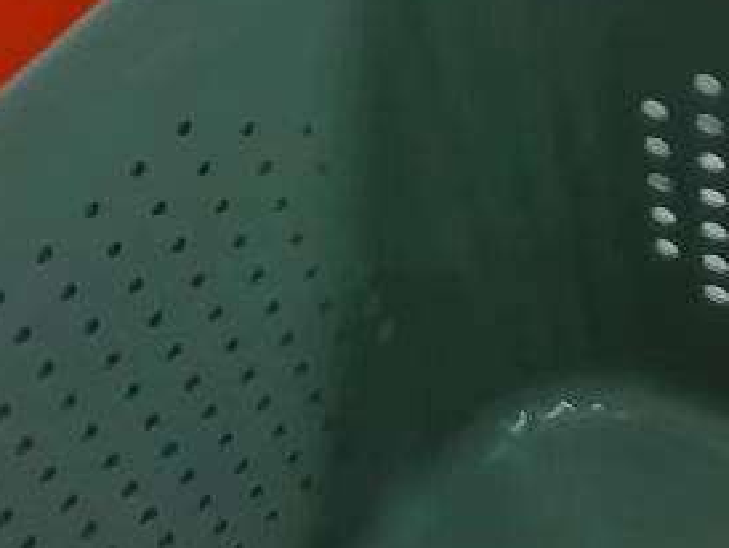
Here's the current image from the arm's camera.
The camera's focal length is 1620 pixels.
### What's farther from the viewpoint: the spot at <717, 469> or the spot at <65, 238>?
the spot at <717, 469>

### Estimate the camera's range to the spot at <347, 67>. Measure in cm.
27.5 cm

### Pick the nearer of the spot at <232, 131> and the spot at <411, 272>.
the spot at <232, 131>

